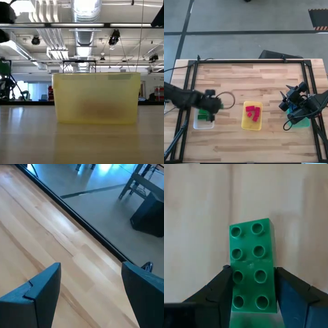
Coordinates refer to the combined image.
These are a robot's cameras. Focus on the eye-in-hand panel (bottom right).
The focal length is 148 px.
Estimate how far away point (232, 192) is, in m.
0.217
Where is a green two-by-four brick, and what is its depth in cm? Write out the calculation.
Location: (252, 262)
Endpoints: (251, 221), (254, 312)
Size in the image = sqrt((254 - 251)^2 + (312 - 221)^2) = 91 px
True size ≈ 6.0 cm
Distance from the camera = focal length * true size / size in the image = 148 * 6.0 / 91 = 9.8 cm
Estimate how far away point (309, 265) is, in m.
0.200
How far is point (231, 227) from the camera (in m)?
0.103
